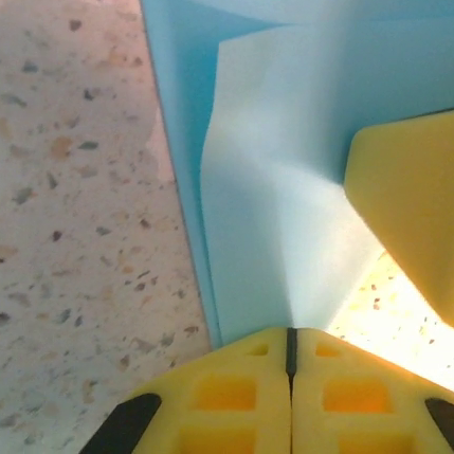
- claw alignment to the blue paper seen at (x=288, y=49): Left: 0.1 cm and up: 6.3 cm
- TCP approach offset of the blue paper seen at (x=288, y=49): 1.4 cm
